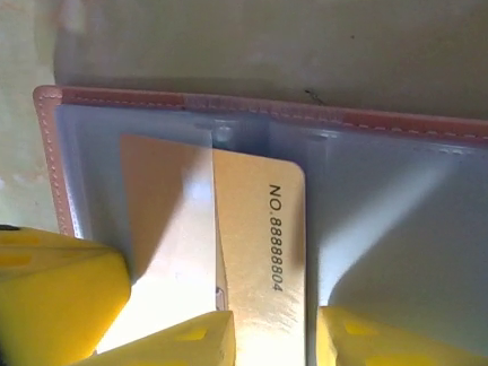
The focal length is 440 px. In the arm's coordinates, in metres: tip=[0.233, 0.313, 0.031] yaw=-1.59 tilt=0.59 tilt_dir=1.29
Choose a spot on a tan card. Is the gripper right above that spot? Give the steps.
Tan card: pixel (260, 191)
Going straight down, the gripper lands at: (306, 297)
Error right in the image ≈ -0.011 m
Error up in the image ≈ 0.025 m
Image right, in the arm's axes = (cos(yaw), sin(yaw)) = (cos(-1.59), sin(-1.59)) = (-0.019, -1.000)
Image up, in the arm's axes = (-sin(yaw), cos(yaw)) = (1.000, -0.019)
Move = error right × image right + error up × image up = -0.011 × (-0.019, -1.000) + 0.025 × (1.000, -0.019) = (0.025, 0.011) m
Goal = tip + move = (0.233, 0.313) + (0.025, 0.011) = (0.258, 0.324) m
Distance to move = √(0.025² + 0.011²) = 0.027 m
Lined up (within 0.02 m)? 0.027 ≥ 0.02, so no
